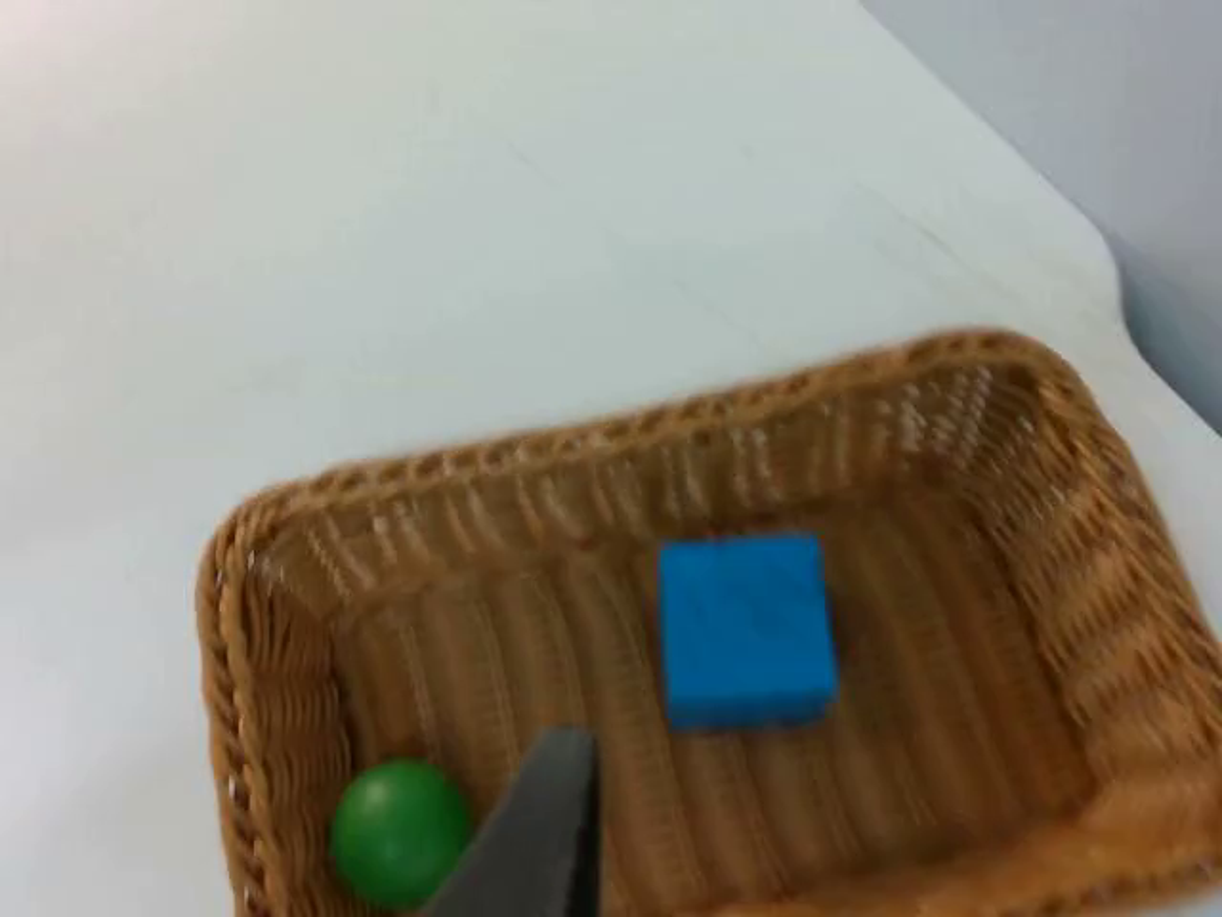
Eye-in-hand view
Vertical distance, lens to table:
41.7 centimetres
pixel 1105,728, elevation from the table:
1.9 centimetres
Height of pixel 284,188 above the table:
0.0 centimetres
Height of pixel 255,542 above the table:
6.3 centimetres
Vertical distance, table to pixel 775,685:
6.6 centimetres
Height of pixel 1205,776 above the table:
5.4 centimetres
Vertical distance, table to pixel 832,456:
2.4 centimetres
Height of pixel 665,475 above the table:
3.4 centimetres
